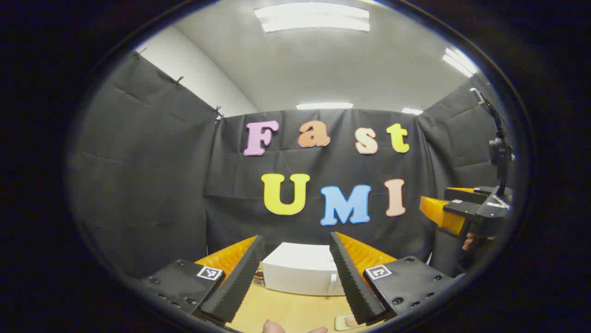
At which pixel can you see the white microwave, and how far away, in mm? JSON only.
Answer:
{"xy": [300, 273], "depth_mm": 489}

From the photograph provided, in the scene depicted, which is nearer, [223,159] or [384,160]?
[384,160]

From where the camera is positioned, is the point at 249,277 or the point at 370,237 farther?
the point at 370,237

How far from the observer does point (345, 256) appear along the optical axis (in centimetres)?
9.3

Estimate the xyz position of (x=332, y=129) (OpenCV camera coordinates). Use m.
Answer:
(0.293, -0.364, 1.122)

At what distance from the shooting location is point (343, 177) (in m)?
1.026

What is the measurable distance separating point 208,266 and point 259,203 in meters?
0.992

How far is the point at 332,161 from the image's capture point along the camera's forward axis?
3.499ft

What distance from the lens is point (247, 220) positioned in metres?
0.994

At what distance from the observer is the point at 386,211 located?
2.937ft

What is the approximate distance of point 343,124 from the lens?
1.139 metres

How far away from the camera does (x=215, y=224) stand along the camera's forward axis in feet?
3.226

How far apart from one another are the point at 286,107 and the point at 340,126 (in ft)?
7.802

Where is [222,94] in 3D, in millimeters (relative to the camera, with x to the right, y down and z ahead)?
(-1272, -1482, 2007)

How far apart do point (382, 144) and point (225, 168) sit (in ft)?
4.309

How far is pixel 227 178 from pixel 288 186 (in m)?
0.498

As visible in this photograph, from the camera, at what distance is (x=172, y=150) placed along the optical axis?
2.499 feet

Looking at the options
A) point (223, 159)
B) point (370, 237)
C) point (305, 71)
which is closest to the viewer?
point (370, 237)
